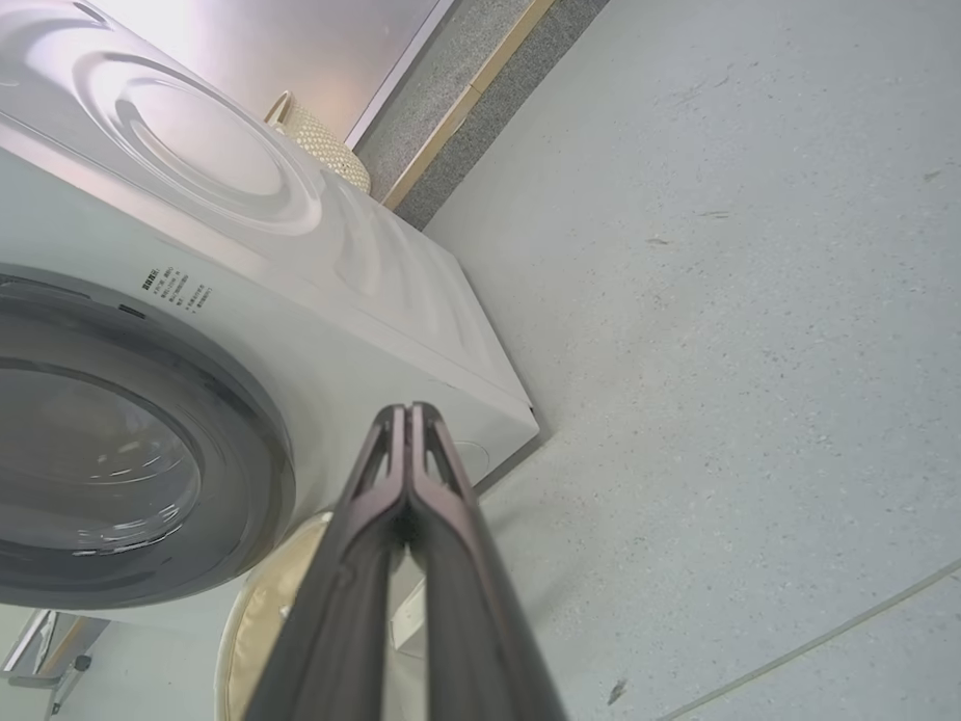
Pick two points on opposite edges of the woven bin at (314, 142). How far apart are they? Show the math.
Actual span ≈ 26.5 cm
Edge pixels: (274, 104), (368, 192)
Span in the image = sqrt((368 - 274)^2 + (192 - 104)^2) = 129 px
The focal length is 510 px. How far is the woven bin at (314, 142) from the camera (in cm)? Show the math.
Distance = focal length * actual span / span in the image = 510 * 26.5 / 129 = 104.8 cm
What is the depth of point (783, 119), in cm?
58.2
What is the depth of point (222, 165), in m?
0.549
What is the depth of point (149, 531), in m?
0.622
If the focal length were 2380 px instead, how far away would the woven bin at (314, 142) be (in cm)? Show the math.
Distance = focal length * actual span / span in the image = 2380 * 26.5 / 129 = 488.9 cm
